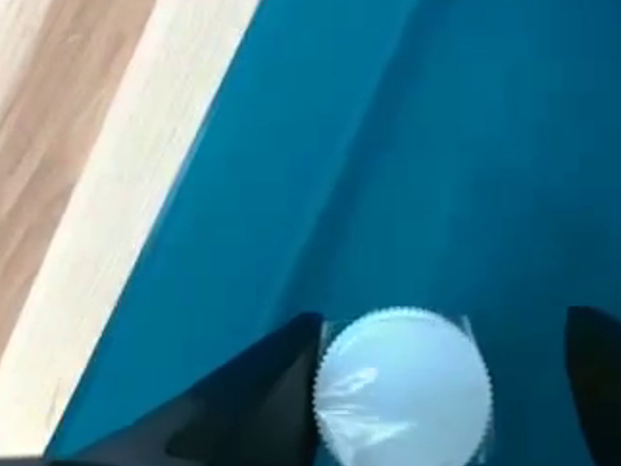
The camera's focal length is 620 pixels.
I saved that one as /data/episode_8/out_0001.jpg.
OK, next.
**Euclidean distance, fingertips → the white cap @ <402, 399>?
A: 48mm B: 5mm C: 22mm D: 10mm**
C

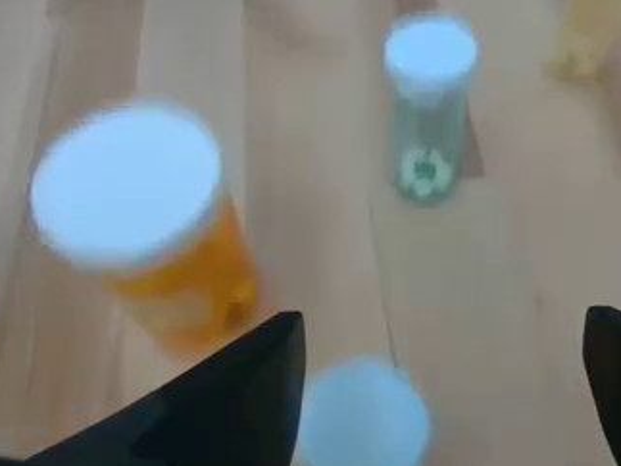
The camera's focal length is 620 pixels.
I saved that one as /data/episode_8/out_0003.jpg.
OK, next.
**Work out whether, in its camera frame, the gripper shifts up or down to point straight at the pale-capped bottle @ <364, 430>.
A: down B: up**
A

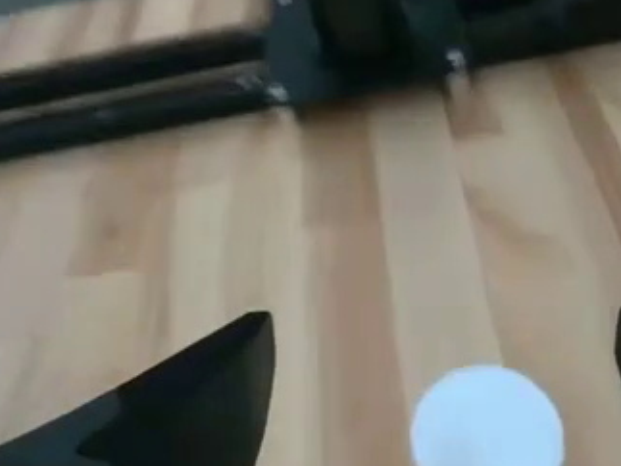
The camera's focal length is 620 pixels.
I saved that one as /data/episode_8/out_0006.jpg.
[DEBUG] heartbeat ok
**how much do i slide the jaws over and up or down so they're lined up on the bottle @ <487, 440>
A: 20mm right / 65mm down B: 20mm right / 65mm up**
A

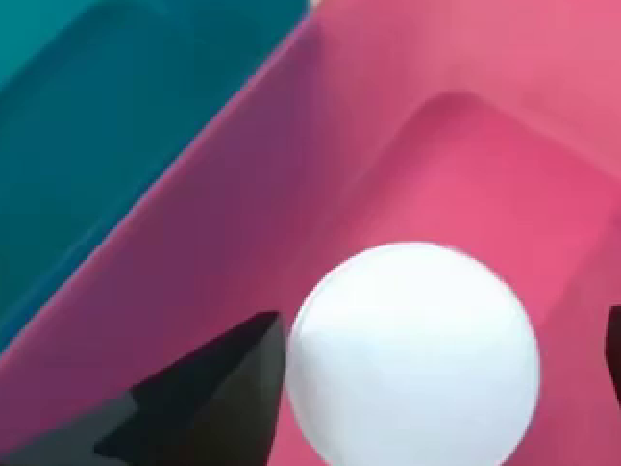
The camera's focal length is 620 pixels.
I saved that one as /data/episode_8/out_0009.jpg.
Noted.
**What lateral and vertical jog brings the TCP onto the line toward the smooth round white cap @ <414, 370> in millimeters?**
5mm left / 4mm down

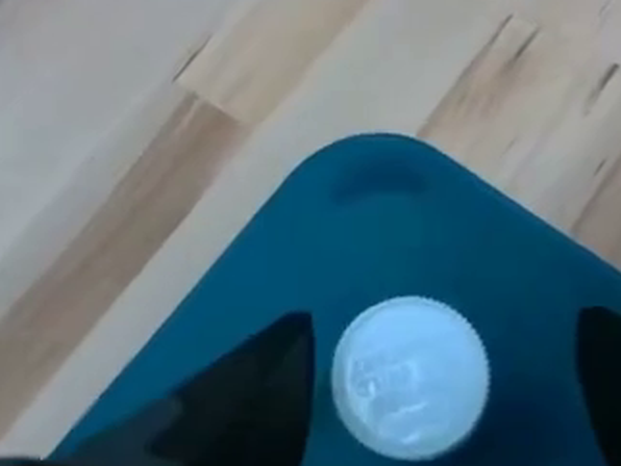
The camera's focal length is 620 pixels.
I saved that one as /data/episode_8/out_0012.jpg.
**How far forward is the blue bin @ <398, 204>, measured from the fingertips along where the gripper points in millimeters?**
16mm

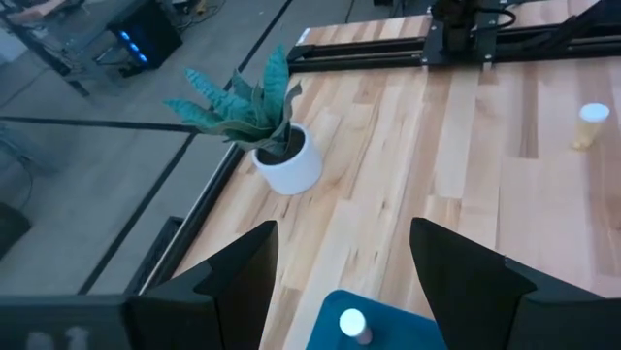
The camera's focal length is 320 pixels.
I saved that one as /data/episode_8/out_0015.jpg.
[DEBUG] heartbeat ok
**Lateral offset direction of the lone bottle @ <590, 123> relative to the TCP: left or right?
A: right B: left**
A

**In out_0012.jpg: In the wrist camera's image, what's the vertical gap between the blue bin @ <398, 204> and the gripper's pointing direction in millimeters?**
19mm up

